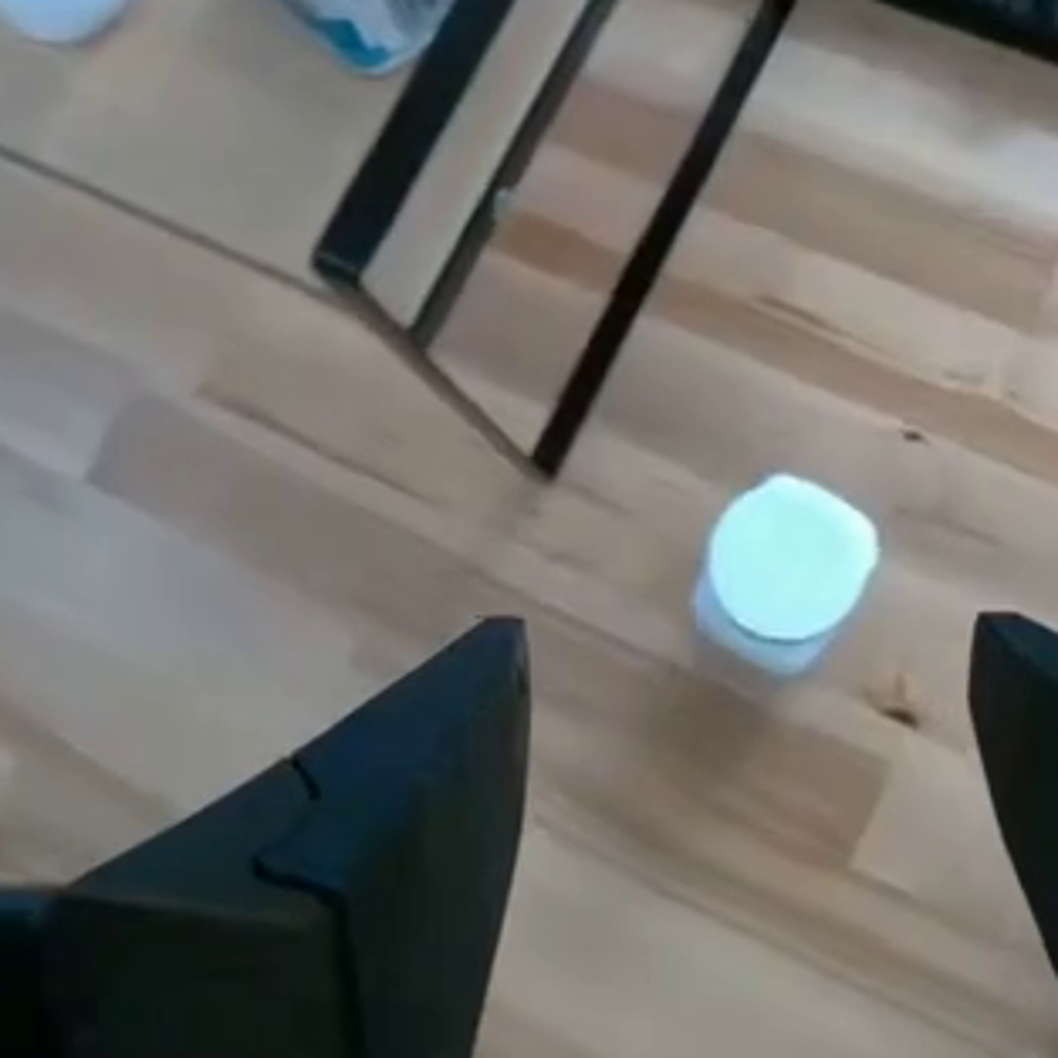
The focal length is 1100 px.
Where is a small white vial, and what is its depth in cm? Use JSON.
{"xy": [796, 549], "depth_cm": 27.1}
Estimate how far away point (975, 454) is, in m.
0.357
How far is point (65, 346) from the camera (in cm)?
39.4
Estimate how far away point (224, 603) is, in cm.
36.7
